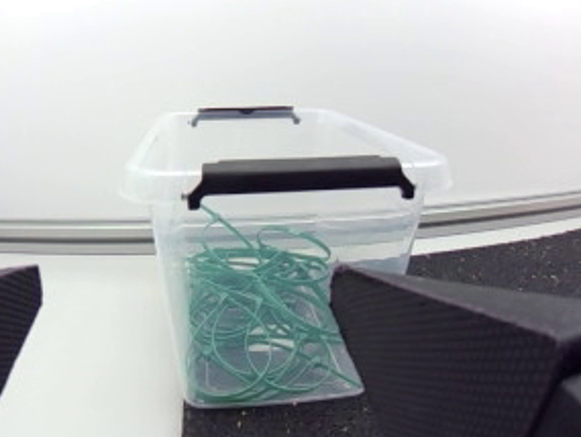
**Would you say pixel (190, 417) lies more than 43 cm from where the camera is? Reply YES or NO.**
NO.

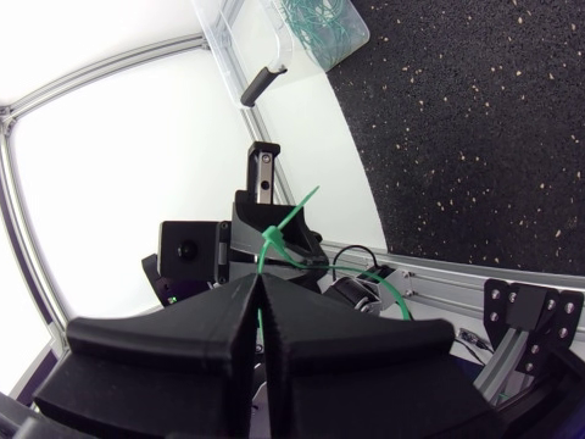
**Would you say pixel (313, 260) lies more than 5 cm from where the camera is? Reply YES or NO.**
YES.

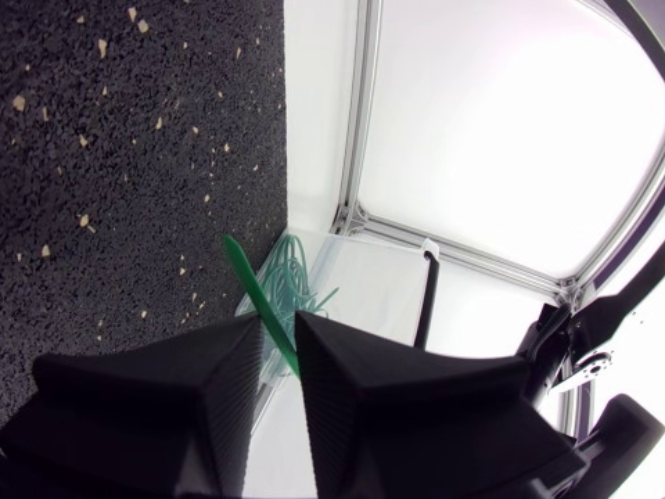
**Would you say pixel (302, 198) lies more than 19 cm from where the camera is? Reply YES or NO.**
YES.

